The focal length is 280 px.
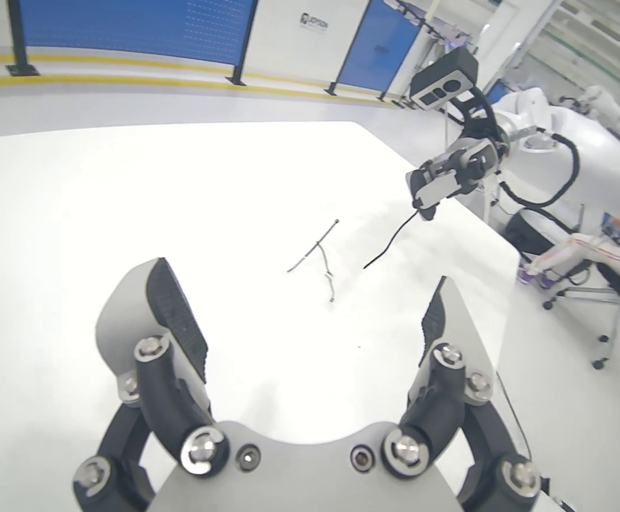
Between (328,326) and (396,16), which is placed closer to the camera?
(328,326)

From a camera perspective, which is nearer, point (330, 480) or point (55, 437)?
point (330, 480)

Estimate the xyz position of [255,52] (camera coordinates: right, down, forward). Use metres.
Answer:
(-0.462, -1.722, 2.298)

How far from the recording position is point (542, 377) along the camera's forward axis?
1.39m

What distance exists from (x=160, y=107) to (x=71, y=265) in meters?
1.82

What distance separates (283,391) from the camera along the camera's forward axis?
22.7 centimetres

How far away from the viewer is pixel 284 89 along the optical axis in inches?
105.25

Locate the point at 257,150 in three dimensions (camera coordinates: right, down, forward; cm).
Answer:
(-9.3, -18.8, 48.9)

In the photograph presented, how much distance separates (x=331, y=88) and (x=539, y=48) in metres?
3.25

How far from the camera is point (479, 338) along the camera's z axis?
0.09m

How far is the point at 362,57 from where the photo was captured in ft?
10.39

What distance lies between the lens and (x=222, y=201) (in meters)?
0.36

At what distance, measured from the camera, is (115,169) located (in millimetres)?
318

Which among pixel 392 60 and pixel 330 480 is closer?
pixel 330 480

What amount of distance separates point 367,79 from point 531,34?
6.825 feet

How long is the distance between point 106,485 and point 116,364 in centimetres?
3.0

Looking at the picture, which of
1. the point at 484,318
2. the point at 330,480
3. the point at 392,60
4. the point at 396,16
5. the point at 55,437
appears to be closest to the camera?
the point at 330,480

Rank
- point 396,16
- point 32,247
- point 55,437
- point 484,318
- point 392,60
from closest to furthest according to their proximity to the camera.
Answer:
point 55,437
point 32,247
point 484,318
point 396,16
point 392,60

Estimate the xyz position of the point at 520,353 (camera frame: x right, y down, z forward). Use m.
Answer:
(1.165, 0.539, 1.467)

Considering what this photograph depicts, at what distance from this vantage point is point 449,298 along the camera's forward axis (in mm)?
106

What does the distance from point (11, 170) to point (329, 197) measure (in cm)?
40.6

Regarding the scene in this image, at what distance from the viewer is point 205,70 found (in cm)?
209.1

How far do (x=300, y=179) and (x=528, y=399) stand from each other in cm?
156.3
